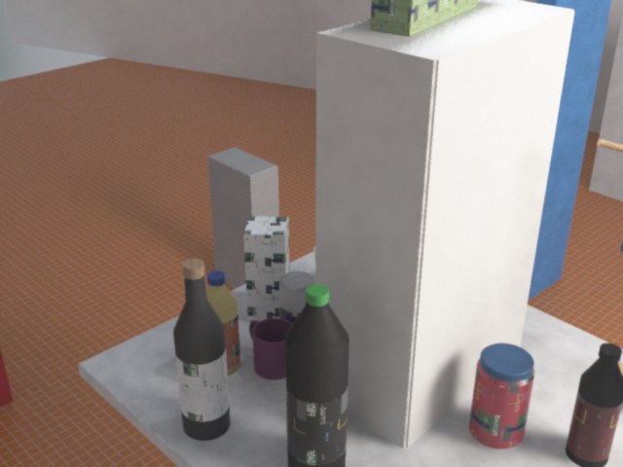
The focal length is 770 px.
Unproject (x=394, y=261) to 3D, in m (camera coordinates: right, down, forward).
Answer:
(0.115, 0.038, 1.064)

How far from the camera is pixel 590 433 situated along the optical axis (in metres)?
1.130

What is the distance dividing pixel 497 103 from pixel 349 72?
0.211 metres

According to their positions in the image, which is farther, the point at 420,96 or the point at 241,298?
the point at 241,298

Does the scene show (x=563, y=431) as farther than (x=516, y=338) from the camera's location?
No

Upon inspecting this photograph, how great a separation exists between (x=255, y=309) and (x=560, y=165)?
165.7cm

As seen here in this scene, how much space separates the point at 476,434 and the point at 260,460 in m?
0.337

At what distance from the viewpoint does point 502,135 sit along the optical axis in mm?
1089

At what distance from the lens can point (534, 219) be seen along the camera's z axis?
1.274m

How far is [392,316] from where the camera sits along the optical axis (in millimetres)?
1106

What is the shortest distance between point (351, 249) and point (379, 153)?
167 millimetres

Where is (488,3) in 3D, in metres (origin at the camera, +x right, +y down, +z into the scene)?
(0.268, -0.349, 1.171)

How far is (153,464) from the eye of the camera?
222.6 centimetres

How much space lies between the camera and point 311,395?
3.451ft

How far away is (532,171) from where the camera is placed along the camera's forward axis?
120.5cm

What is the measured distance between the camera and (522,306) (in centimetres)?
136.1

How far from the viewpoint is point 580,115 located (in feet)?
8.924

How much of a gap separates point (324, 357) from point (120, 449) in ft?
4.797

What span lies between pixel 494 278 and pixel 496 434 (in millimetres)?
240

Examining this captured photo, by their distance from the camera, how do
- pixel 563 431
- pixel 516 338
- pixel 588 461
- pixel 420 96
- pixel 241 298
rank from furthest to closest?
pixel 241 298 > pixel 516 338 > pixel 563 431 > pixel 588 461 > pixel 420 96

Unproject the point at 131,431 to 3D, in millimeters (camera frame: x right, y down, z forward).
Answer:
(-545, 601, 2344)

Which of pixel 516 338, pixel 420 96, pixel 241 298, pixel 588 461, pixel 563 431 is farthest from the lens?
pixel 241 298
